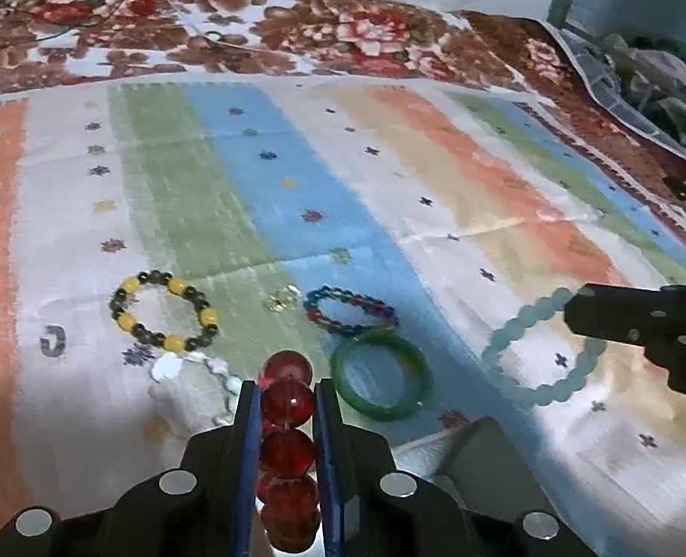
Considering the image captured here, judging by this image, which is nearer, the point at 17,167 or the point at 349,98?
the point at 17,167

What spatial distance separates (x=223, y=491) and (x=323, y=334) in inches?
11.02

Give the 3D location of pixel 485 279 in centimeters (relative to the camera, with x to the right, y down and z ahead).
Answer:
(14.3, 0.1, 45.2)

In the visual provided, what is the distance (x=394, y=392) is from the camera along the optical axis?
0.328m

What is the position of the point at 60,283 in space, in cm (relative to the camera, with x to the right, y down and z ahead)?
(-21.9, 0.4, 31.5)

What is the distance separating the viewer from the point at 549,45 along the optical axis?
3.790 feet

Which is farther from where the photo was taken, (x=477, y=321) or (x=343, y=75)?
(x=343, y=75)

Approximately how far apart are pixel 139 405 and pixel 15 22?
2.861 feet

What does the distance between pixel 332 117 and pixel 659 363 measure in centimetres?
57.5

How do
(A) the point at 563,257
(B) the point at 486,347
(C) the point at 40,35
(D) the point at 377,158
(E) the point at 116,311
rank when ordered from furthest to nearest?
(C) the point at 40,35 > (D) the point at 377,158 > (A) the point at 563,257 > (B) the point at 486,347 > (E) the point at 116,311

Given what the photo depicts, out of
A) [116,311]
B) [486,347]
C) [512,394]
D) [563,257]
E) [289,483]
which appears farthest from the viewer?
[563,257]

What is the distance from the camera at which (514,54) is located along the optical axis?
3.679ft

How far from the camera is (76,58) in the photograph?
0.625 metres

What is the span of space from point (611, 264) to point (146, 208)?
55.7 centimetres

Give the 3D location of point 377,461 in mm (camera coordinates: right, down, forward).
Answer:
(7, 35, 84)

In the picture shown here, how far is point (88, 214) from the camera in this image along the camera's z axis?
379 millimetres

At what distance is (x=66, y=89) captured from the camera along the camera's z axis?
0.546 m

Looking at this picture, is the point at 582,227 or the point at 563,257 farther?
the point at 582,227

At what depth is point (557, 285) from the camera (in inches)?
18.71

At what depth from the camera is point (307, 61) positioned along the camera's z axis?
81.6 cm

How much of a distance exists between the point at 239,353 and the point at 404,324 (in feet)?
0.452

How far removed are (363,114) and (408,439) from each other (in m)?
0.515

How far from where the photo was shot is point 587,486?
0.949ft
